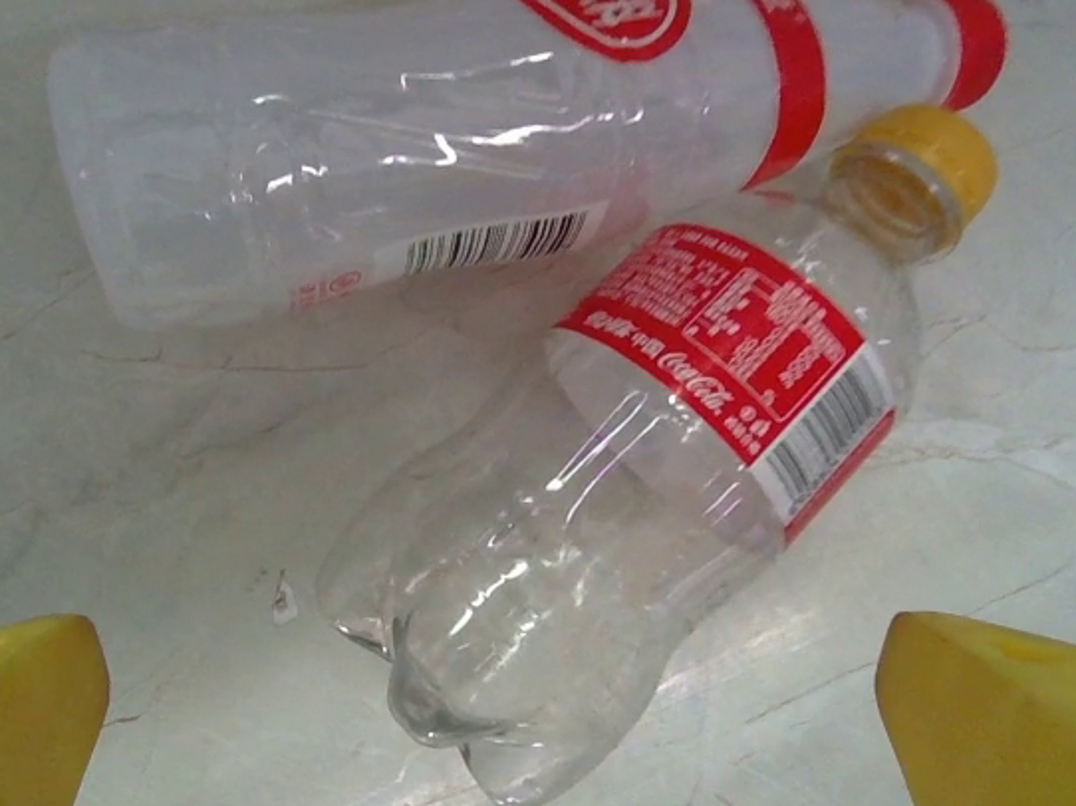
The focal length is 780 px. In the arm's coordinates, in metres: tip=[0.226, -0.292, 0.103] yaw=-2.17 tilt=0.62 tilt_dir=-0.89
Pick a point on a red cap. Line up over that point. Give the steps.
Red cap: pixel (979, 18)
Where the gripper would land: (444, 606)
Offset right in the image ≈ 0.125 m
Offset up in the image ≈ 0.124 m
Image right, in the arm's axes = (cos(yaw), sin(yaw)) = (cos(-2.17), sin(-2.17)) = (-0.564, -0.826)
Image up, in the arm's axes = (-sin(yaw), cos(yaw)) = (0.826, -0.564)
Move = offset right × image right + offset up × image up = 0.125 × (-0.564, -0.826) + 0.124 × (0.826, -0.564) = (0.032, -0.173) m
Goal = tip + move = (0.226, -0.292) + (0.032, -0.173) = (0.258, -0.465) m
Distance to move = √(0.032² + (-0.173)²) = 0.176 m
Lined up to begin with (within 0.02 m)? 0.176 ≥ 0.02, so no
